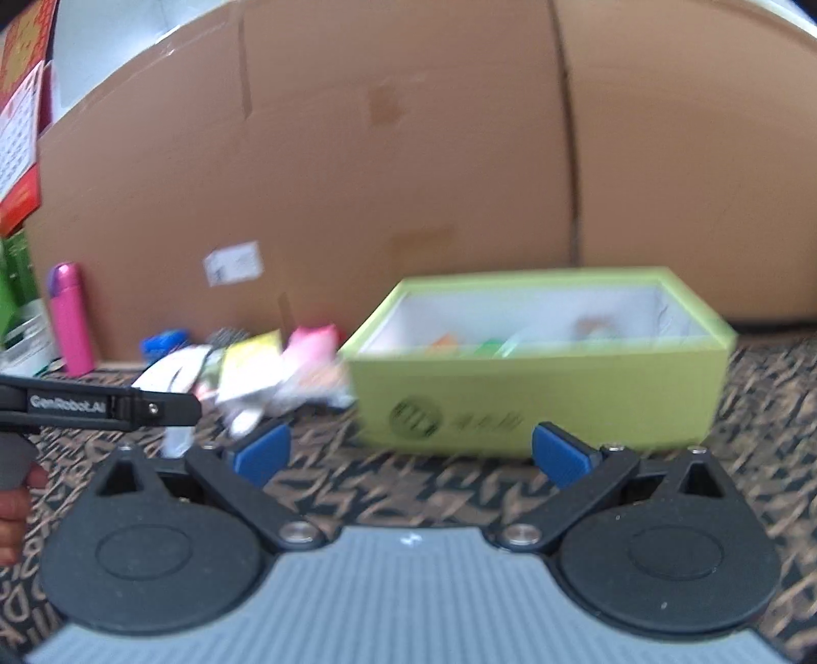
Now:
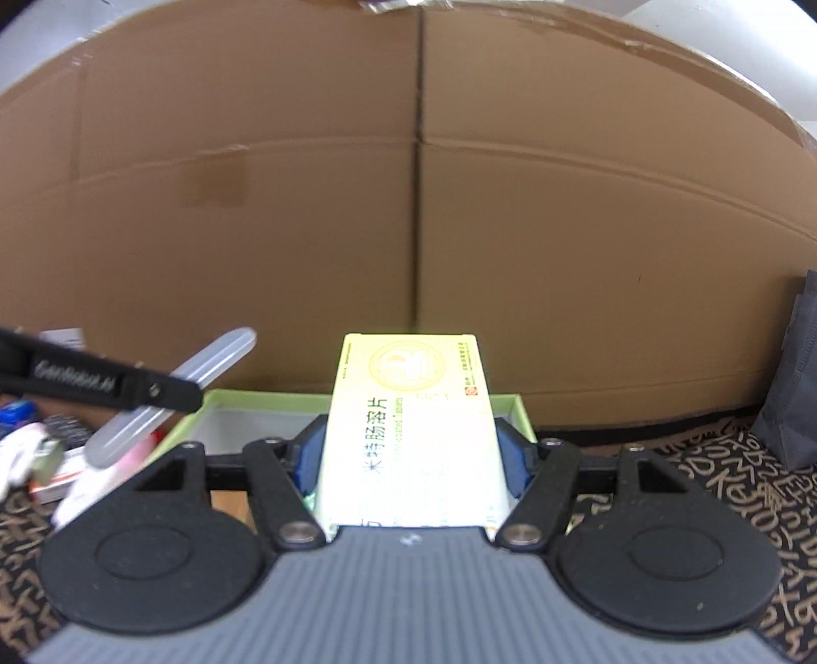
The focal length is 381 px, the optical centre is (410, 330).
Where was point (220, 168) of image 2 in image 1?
[403, 94]
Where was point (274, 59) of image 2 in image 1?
[437, 11]
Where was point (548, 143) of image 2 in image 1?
[658, 77]
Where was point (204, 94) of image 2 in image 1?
[379, 37]
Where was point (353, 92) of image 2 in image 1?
[508, 37]
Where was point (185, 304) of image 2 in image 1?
[373, 207]
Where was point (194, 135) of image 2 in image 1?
[375, 68]
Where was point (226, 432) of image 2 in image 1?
[411, 322]
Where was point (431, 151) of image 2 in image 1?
[575, 82]
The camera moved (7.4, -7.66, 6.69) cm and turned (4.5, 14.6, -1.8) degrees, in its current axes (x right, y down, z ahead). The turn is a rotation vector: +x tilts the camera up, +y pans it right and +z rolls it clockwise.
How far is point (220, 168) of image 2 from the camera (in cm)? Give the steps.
Same point in image 1: (403, 94)
Lens distortion: too large to triangulate
Depth ≈ 26.7 cm
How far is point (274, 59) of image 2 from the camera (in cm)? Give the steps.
Same point in image 1: (437, 11)
Lens distortion: too large to triangulate
Depth ≈ 24.0 cm
